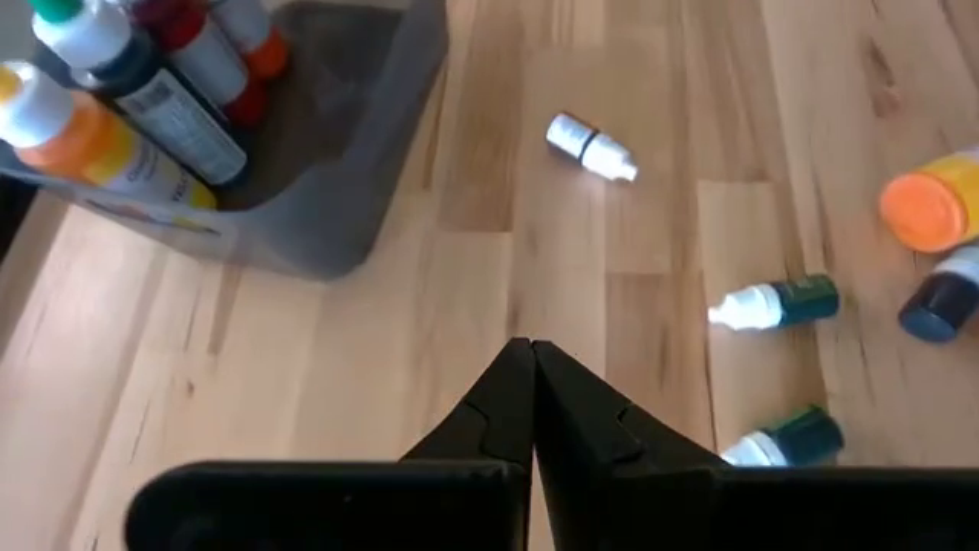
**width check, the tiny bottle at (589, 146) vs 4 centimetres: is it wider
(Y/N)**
N

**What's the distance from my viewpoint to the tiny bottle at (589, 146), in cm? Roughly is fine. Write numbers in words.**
twenty-four centimetres

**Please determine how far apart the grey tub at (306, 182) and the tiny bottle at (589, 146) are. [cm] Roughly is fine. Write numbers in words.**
thirteen centimetres

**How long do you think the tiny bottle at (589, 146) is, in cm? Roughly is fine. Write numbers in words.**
five centimetres

